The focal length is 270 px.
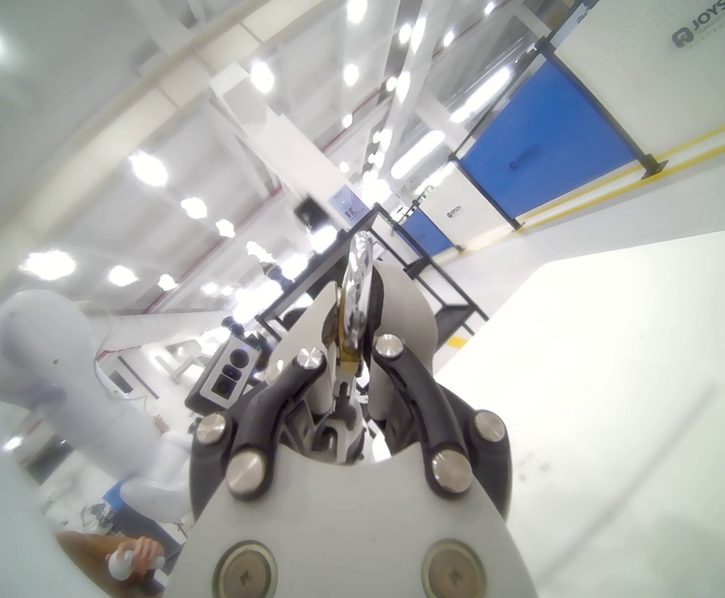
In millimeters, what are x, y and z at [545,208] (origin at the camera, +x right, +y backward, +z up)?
(1884, -2705, 778)

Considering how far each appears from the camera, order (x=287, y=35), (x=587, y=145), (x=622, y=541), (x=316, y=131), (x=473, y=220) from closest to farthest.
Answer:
1. (x=622, y=541)
2. (x=587, y=145)
3. (x=287, y=35)
4. (x=473, y=220)
5. (x=316, y=131)

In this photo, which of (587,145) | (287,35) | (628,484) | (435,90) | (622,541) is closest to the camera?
(622,541)

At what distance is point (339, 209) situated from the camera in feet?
9.63

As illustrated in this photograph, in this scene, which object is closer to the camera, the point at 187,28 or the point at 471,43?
the point at 187,28

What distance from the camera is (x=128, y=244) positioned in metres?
3.27

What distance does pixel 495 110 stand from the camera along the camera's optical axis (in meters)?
2.32

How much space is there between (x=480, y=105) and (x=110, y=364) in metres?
7.70

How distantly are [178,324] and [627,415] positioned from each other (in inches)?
233.91

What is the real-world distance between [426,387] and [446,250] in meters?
4.50

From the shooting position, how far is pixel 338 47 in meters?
3.08

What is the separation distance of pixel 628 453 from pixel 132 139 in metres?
3.05

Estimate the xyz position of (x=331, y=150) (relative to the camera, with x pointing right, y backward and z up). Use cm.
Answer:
(-47.2, -442.4, 220.2)

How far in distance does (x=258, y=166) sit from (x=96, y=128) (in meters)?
2.04

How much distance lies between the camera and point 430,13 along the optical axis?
10.191 feet

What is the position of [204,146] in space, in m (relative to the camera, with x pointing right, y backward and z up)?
(-1.749, -2.977, 1.546)

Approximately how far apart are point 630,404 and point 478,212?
350.3cm

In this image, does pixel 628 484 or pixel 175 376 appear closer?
pixel 628 484

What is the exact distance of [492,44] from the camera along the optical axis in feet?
14.80

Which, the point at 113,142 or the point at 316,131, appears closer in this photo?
the point at 113,142

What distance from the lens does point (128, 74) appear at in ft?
6.72

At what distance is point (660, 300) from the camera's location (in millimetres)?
318

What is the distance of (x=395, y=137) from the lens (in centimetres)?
498.9
